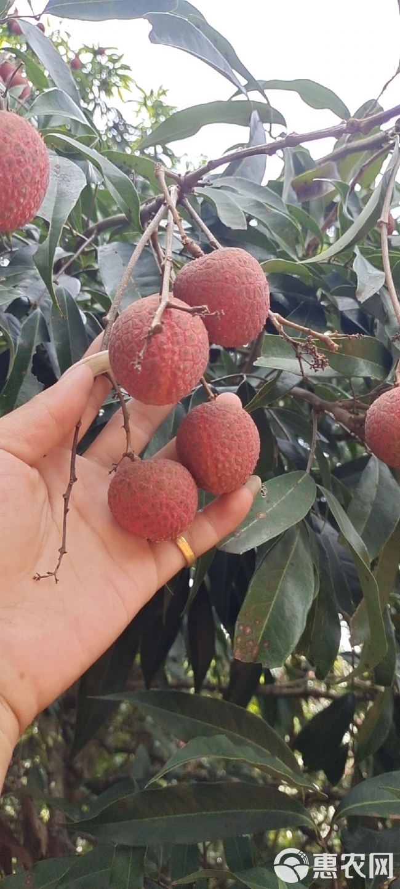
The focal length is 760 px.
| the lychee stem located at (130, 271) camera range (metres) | 0.259 |
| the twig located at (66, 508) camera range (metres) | 0.286 |
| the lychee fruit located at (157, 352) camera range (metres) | 0.250 |
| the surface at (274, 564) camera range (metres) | 0.349 |
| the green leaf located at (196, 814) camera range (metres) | 0.349 |
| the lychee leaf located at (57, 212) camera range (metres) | 0.285 |
